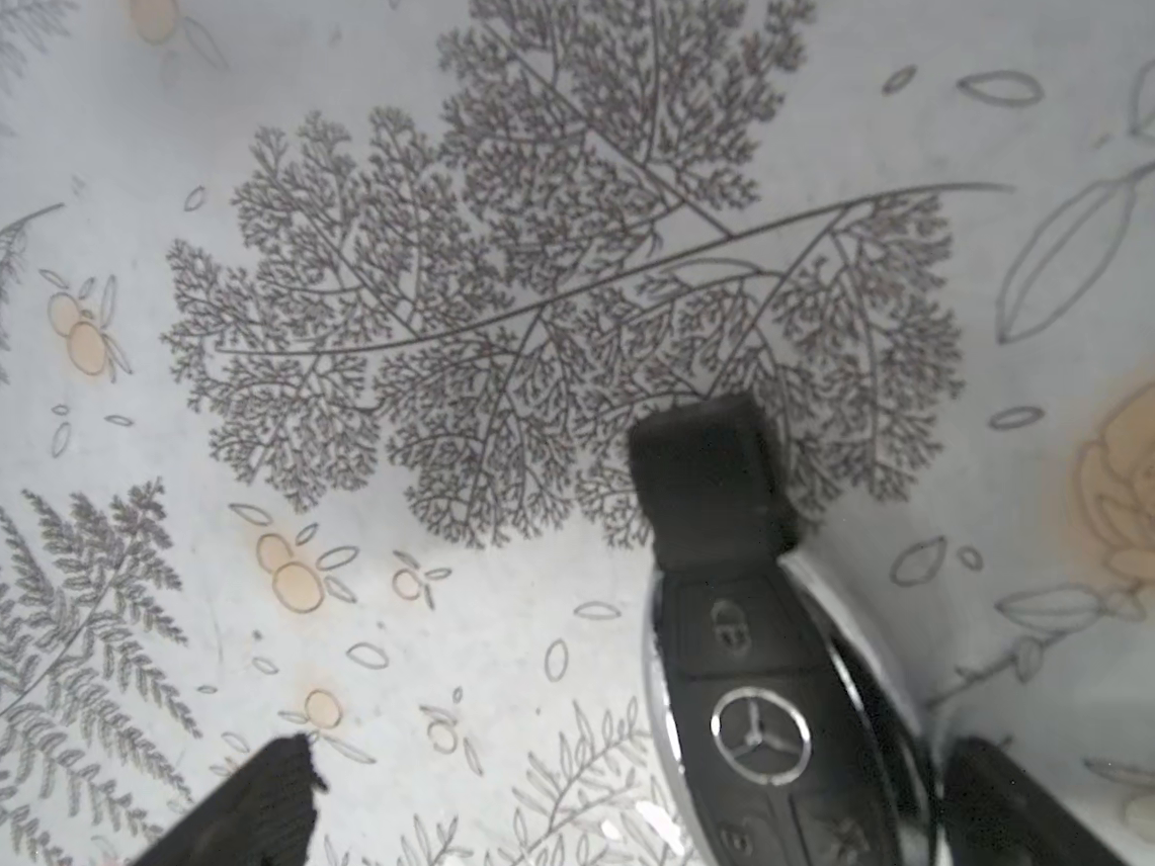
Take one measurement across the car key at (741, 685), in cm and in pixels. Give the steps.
Physical size ≈ 3.3 cm
Edge pixels: (650, 712), (880, 645)
Size in pixels = √((880 − 650)² + (712 − 645)²) = 240 px
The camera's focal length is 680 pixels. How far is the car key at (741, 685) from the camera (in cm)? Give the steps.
Distance from the camera = focal length × physical size ÷ size in pixels = 680 × 3.3 ÷ 240 = 9.3 cm
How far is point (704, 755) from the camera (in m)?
0.094
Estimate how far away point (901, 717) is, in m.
0.089
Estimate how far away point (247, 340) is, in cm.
12.0
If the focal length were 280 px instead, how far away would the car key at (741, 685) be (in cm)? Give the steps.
Distance from the camera = focal length × physical size ÷ size in pixels = 280 × 3.3 ÷ 240 = 3.9 cm
